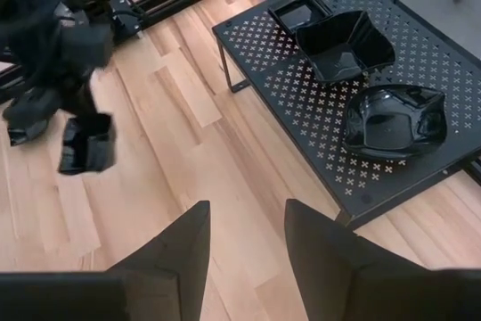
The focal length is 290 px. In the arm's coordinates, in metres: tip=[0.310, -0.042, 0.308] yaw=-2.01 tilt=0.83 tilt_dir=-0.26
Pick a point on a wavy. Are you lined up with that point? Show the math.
Wavy: at (395, 120)
Going straight down, the gripper lands at: (276, 277)
Error right in the picture ≈ 0.139 m
Error up in the picture ≈ 0.139 m
Picture right, in the arm's axes = (cos(yaw), sin(yaw)) = (cos(-2.01), sin(-2.01)) = (-0.425, -0.905)
Picture up, in the arm's axes = (-sin(yaw), cos(yaw)) = (0.905, -0.425)
Move = error right × picture right + error up × picture up = 0.139 × (-0.425, -0.905) + 0.139 × (0.905, -0.425) = (0.067, -0.185) m
Goal = tip + move = (0.310, -0.042) + (0.067, -0.185) = (0.377, -0.227) m
Length of the move = √(0.067² + (-0.185)²) = 0.197 m
Lined up (within 0.02 m)? 0.197 ≥ 0.02, so no
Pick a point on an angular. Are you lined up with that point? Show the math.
Angular: at (345, 43)
Going straight down, the gripper lands at: (276, 277)
Error right in the picture ≈ 0.111 m
Error up in the picture ≈ 0.261 m
Picture right, in the arm's axes = (cos(yaw), sin(yaw)) = (cos(-2.01), sin(-2.01)) = (-0.425, -0.905)
Picture up, in the arm's axes = (-sin(yaw), cos(yaw)) = (0.905, -0.425)
Move = error right × picture right + error up × picture up = 0.111 × (-0.425, -0.905) + 0.261 × (0.905, -0.425) = (0.189, -0.211) m
Goal = tip + move = (0.310, -0.042) + (0.189, -0.211) = (0.499, -0.253) m
Length of the move = √(0.189² + (-0.211)²) = 0.283 m
Lined up (within 0.02 m)? 0.283 ≥ 0.02, so no
